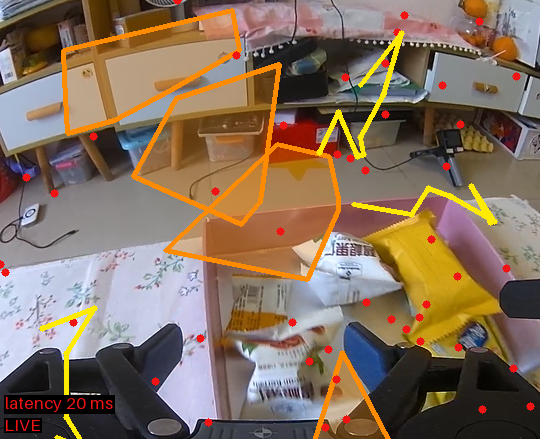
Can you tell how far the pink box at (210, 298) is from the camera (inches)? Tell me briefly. The depth is 8.9in.
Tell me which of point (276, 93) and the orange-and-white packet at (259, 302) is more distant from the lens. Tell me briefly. Point (276, 93), I'd say.
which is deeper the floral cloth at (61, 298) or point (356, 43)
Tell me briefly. Point (356, 43) is the farther one.
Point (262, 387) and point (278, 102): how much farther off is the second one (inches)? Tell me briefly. Approximately 28.4in.
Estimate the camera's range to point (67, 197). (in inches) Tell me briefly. Estimated at 36.4in.
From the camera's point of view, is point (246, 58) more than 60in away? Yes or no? no
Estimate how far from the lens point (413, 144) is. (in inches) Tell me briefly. I'd say 43.6in.
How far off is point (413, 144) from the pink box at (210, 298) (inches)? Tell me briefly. 43.0in or so.
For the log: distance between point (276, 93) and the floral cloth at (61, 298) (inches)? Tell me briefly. 29.9in
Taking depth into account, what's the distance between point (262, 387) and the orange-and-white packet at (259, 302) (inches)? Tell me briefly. Roughly 3.5in in a straight line.
